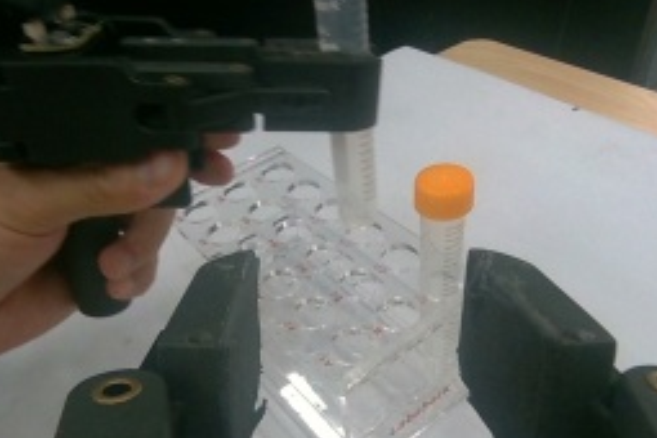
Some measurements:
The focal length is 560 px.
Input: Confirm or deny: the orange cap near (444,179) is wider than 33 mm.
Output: Nope
